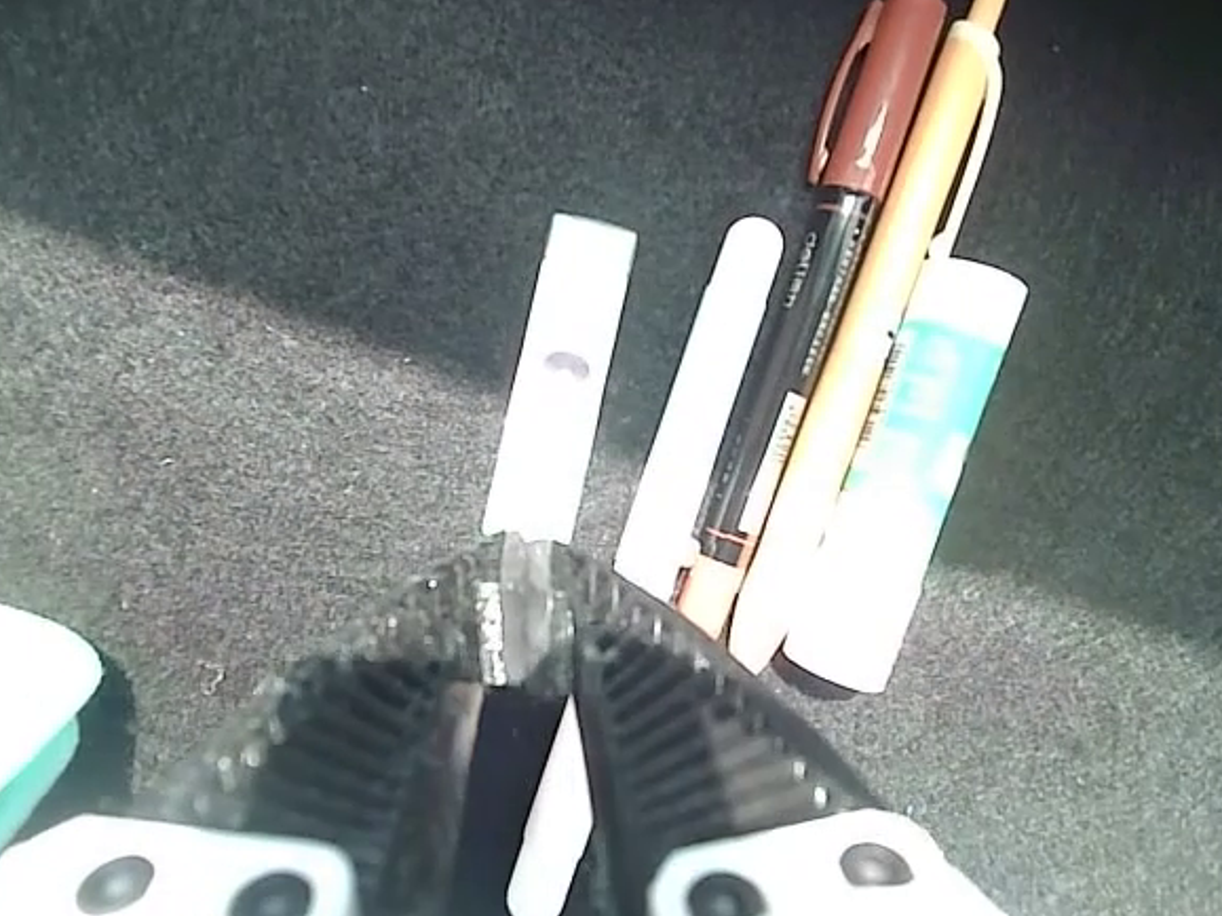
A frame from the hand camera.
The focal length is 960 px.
Q: In the real world, how wide is the white-and-teal tube in centimeters? Answer in JSON.
A: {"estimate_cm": 2.0}
Q: From where this photo was taken, how far away is the white-and-teal tube in centimeters? Answer in JSON.
A: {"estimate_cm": 18.5}
Q: What's the camera's distance to the brown marker in centimeters? Answer in JSON.
A: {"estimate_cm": 18.8}
Q: Can u tell how long the white-and-teal tube is
Answer in centimeters. Answer in JSON.
A: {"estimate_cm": 8.6}
Q: Depth reading at the orange pen in centimeters? Answer in JSON.
A: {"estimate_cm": 18.7}
